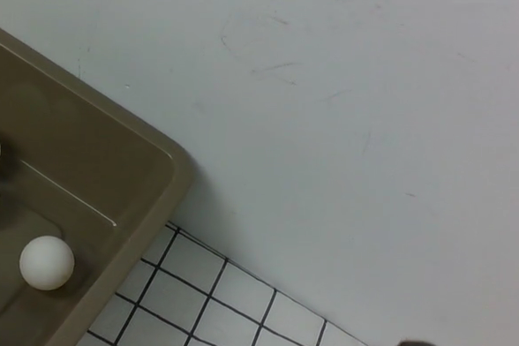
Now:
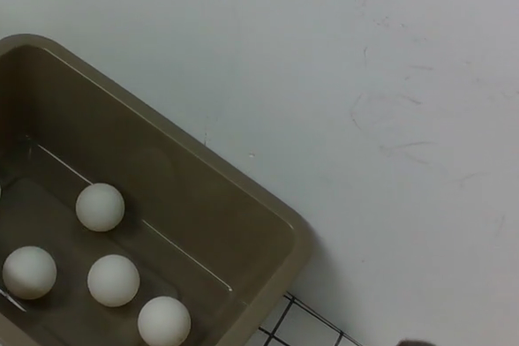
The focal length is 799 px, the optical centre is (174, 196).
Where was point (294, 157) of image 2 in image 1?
[167, 86]
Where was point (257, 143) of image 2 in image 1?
[129, 74]
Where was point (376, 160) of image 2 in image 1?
[246, 85]
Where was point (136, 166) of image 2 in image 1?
[8, 104]
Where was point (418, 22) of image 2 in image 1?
out of view
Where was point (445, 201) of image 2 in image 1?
[314, 123]
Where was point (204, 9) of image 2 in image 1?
out of view
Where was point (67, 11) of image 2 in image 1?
out of view
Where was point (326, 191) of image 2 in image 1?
[200, 120]
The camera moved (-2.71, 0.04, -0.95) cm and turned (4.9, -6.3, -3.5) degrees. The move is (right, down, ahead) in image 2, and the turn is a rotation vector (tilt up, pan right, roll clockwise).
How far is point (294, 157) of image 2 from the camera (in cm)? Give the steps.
Same point in image 1: (167, 86)
Lens distortion: small
With the camera's turn undone = (167, 86) rotated by (-4.9, 6.3, 3.5) degrees = (259, 157)
Disparity in x = 259 - 294 = -35 px
Pixels from centre = 259 - 174 = 85 px
Depth = (focal length * move right - pixels from centre * move ahead) / disparity = (799 * (-2.71) - 85 * (-0.95)) / (-35) = (-2165.29 - (-80.75)) / (-35) = -2084.54 / (-35) = 59.6 cm
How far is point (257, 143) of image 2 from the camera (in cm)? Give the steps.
Same point in image 1: (129, 74)
Lens distortion: small
With the camera's turn undone = (129, 74) rotated by (-4.9, 6.3, 3.5) degrees = (222, 143)
Disparity in x = 222 - 257 = -35 px
Pixels from centre = 222 - 174 = 48 px
Depth = (focal length * move right - pixels from centre * move ahead) / disparity = (799 * (-2.71) - 48 * (-0.95)) / (-35) = (-2165.29 - (-45.6)) / (-35) = -2119.69 / (-35) = 60.6 cm
